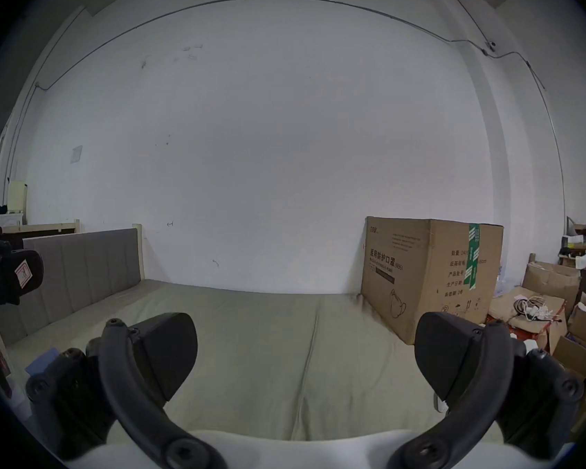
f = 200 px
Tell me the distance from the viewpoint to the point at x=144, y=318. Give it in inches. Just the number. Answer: 26.0
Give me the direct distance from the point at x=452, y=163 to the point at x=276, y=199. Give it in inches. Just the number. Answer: 53.8
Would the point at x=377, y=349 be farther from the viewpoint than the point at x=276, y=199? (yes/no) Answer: No.
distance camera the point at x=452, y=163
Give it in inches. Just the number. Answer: 43.9
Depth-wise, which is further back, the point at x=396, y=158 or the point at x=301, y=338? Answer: point at x=396, y=158
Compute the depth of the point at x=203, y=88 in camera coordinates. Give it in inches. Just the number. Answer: 40.6
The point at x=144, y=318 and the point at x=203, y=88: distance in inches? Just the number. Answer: 56.3
